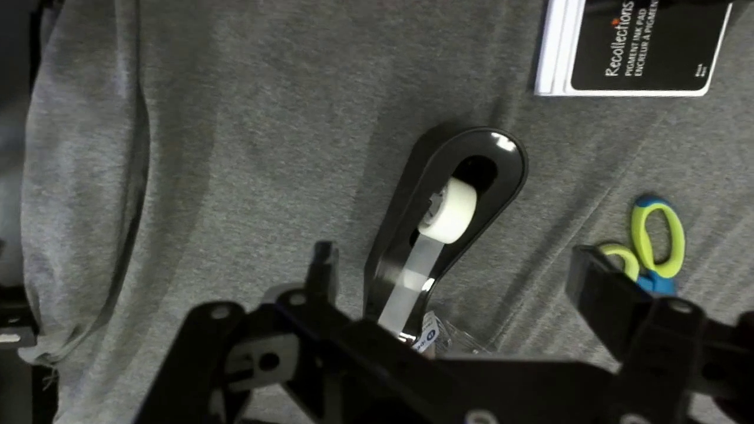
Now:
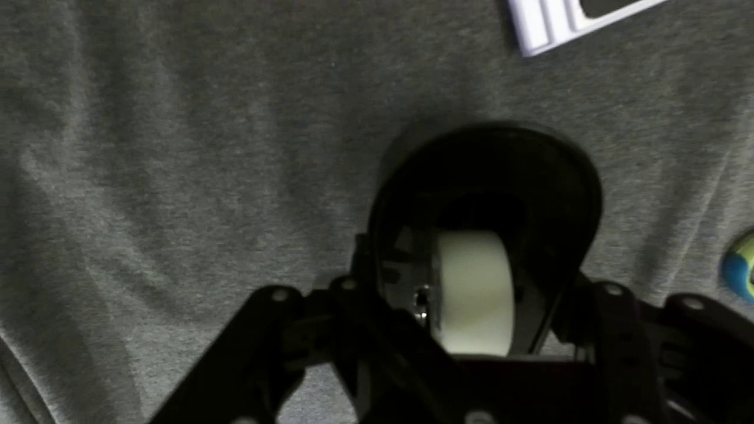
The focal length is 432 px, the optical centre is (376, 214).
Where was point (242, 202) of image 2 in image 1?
[345, 112]
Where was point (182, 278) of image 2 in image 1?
[278, 146]
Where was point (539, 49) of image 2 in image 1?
[543, 93]
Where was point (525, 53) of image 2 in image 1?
[536, 93]
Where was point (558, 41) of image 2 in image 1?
[554, 94]
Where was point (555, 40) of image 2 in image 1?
[553, 92]
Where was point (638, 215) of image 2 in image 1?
[554, 210]
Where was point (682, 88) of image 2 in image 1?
[598, 147]
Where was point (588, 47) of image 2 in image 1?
[564, 104]
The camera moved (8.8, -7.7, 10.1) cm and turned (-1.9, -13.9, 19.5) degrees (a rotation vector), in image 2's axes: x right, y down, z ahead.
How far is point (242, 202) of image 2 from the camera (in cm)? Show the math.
Same point in image 1: (345, 112)
Lens distortion: small
Corrected for the turn = (345, 112) rotated by (1.9, 13.9, -19.5) degrees = (413, 95)
Parallax in x = 413 - 242 = 171 px
Pixels from centre = 413 - 376 = 37 px
Depth = (focal length * move right - pixels from centre * move ahead) / parallax = (432 * 8.8 - 37 * 10.1) / 171 = (3801.6 - 373.7) / 171 = 3427.9 / 171 = 20.0 cm
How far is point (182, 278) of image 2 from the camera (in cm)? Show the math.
Same point in image 1: (278, 146)
Lens distortion: small
Corrected for the turn = (278, 146) rotated by (1.9, 13.9, -19.5) degrees = (363, 152)
Parallax in x = 363 - 182 = 181 px
Pixels from centre = 363 - 376 = -13 px
Depth = (focal length * move right - pixels from centre * move ahead) / parallax = (432 * 8.8 - (-13) * 10.1) / 181 = (3801.6 - (-131.3)) / 181 = 3932.9 / 181 = 21.7 cm
